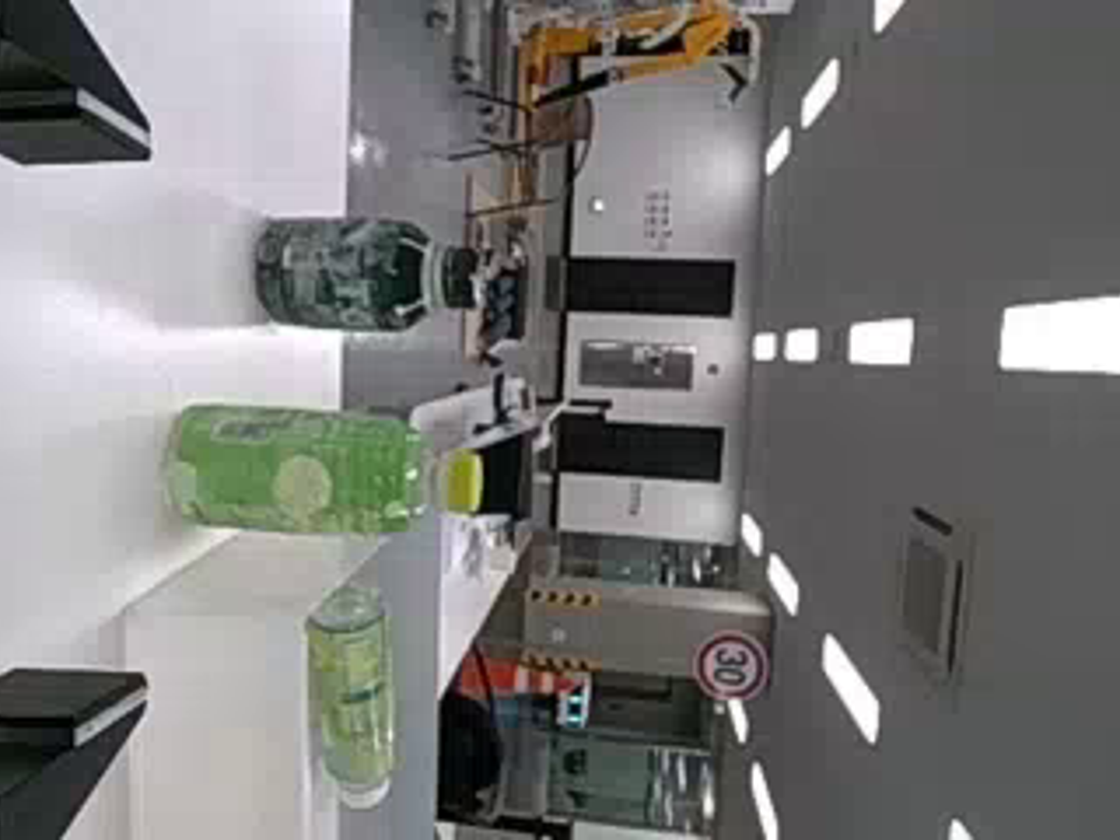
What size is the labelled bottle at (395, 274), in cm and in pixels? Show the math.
True span: about 12.7 cm
Opposite edges: (257, 274), (474, 274)
Apparent span = 474 - 257 = 217 px
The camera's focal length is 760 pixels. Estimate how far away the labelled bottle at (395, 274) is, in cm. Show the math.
Distance = focal length * true span / apparent span = 760 * 12.7 / 217 = 44.5 cm
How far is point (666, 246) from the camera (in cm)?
746.1
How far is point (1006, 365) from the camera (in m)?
3.241
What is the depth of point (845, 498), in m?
5.331
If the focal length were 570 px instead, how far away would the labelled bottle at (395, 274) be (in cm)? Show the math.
Distance = focal length * true span / apparent span = 570 * 12.7 / 217 = 33.4 cm
